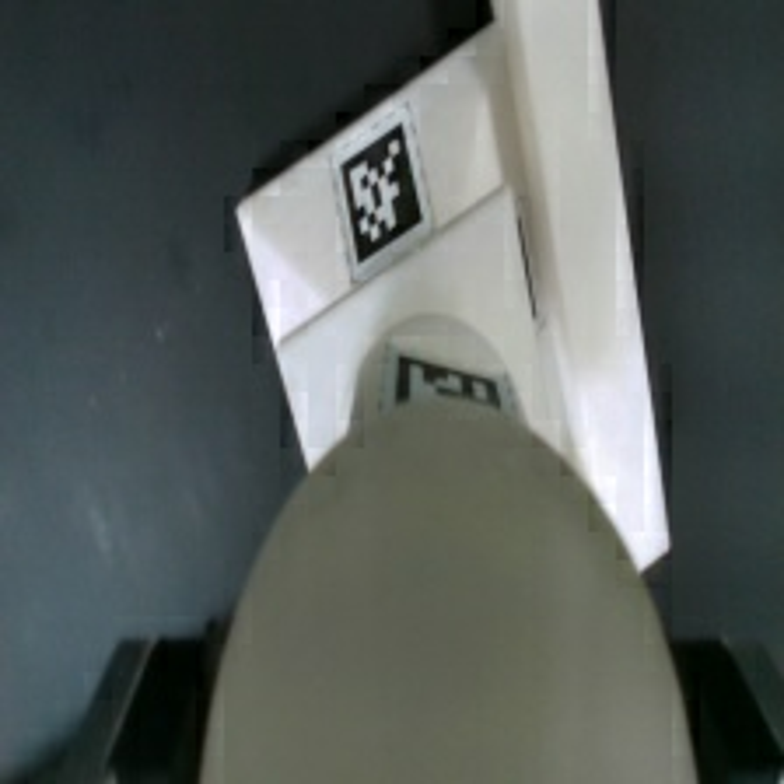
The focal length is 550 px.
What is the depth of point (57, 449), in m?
0.189
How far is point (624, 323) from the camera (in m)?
0.161
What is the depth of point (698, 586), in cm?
21.5
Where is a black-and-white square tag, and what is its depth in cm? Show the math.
Location: (386, 211)
Opposite edges: (341, 200), (420, 185)
Size in the image = sqrt((420 - 341)^2 + (200 - 185)^2) = 80 px
Real size ≈ 2.3 cm
Depth = focal length * real size / size in the image = 550 * 2.3 / 80 = 15.8 cm
